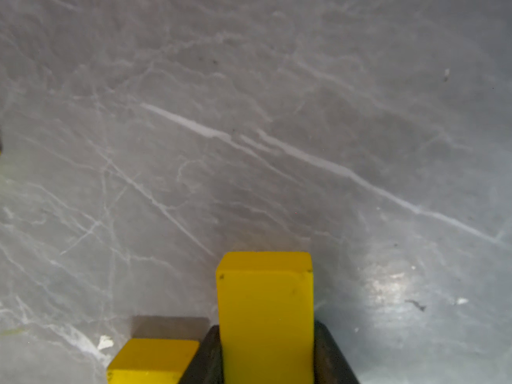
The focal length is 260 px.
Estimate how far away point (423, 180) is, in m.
0.086
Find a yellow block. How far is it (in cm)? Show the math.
Location: (265, 282)
Opposite edges: (221, 341), (313, 340)
Size in the image = √((313 − 221)² + (341 − 340)²) = 92 px
Actual size ≈ 2.9 cm
Depth = focal length × actual size ÷ size in the image = 260 × 2.9 ÷ 92 = 8.2 cm
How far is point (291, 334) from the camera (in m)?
0.083
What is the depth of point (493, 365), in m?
0.093
